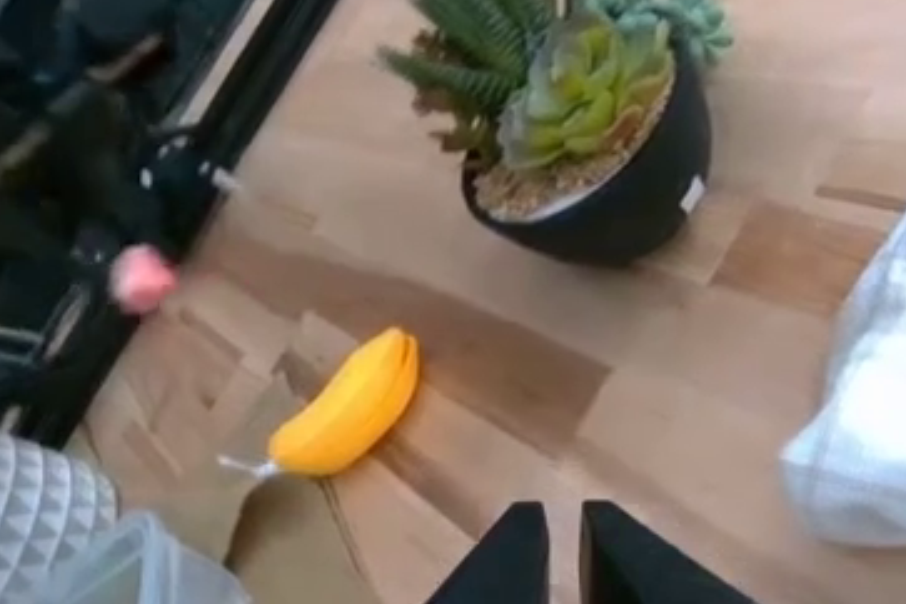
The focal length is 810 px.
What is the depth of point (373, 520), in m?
0.37
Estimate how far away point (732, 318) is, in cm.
29.5
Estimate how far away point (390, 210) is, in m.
0.47
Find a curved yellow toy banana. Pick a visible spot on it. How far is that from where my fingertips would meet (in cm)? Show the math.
Where the fingertips would meet: pixel (574, 534), depth ≈ 10.9 cm
Curved yellow toy banana: pixel (355, 410), depth ≈ 37.6 cm
Ahead = object depth - fingertip depth = 37.6 - 10.9 = 26.7 cm
Right of the fingertips ≈ -7.6 cm
Down from the fingertips ≈ -1.2 cm
Straight-line distance = √(ahead² + right² + down²) = √(26.7² + (-7.6)² + (-1.2)²) = 27.8 cm
